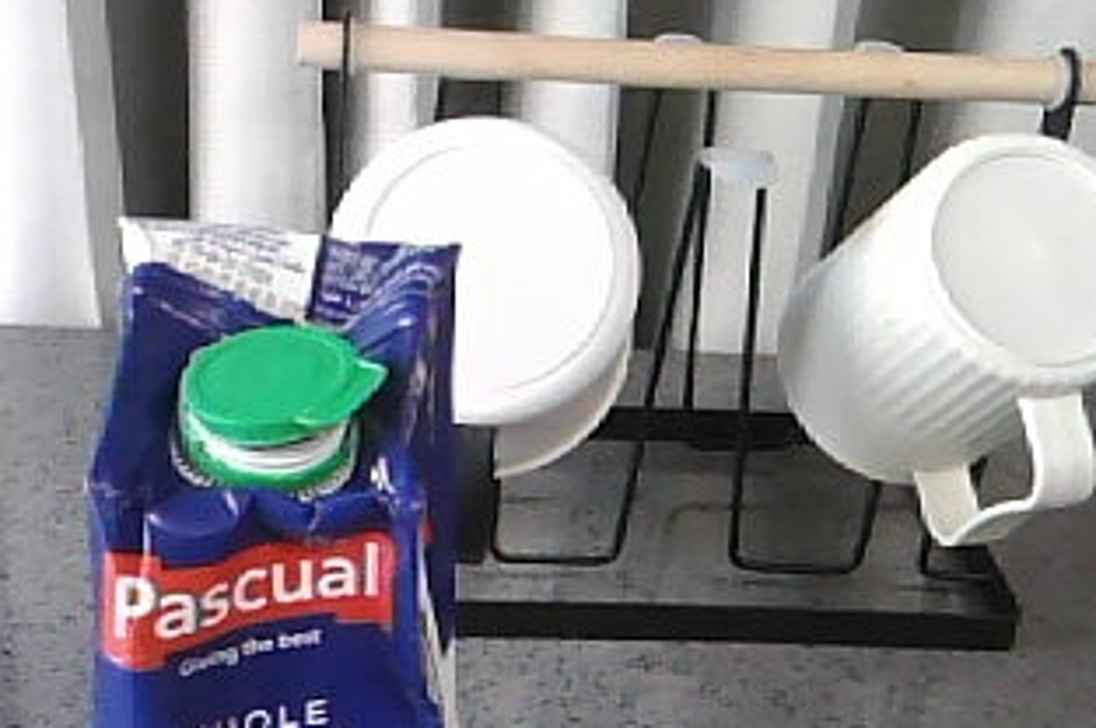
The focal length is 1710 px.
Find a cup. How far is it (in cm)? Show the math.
Location: (961, 323)
Edge pixels: (874, 217), (1092, 435)
Span in the image = √((1092 − 874)² + (435 − 217)²) = 308 px
Physical span ≈ 8.4 cm
Distance from the camera = focal length × physical span ÷ span in the image = 1710 × 8.4 ÷ 308 = 46.6 cm
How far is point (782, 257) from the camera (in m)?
0.707
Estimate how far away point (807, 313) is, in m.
0.528
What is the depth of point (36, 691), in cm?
50.9
